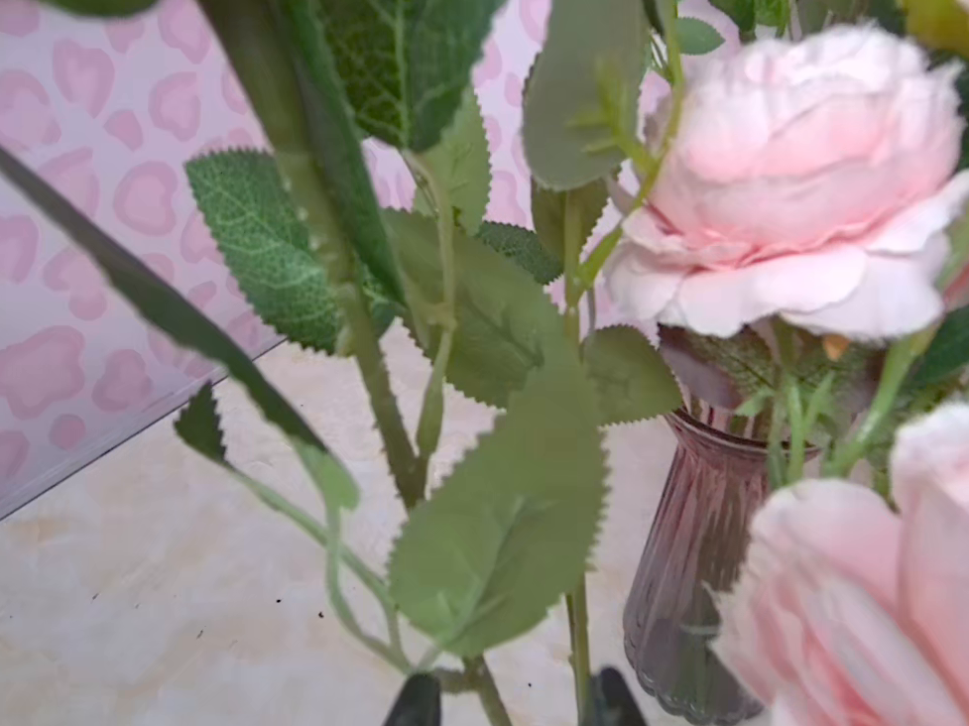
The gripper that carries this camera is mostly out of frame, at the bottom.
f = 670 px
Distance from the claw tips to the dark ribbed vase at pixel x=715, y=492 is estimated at 0.257 metres.
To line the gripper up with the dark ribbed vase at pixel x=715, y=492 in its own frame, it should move 0.106 metres right and 0.128 metres down.
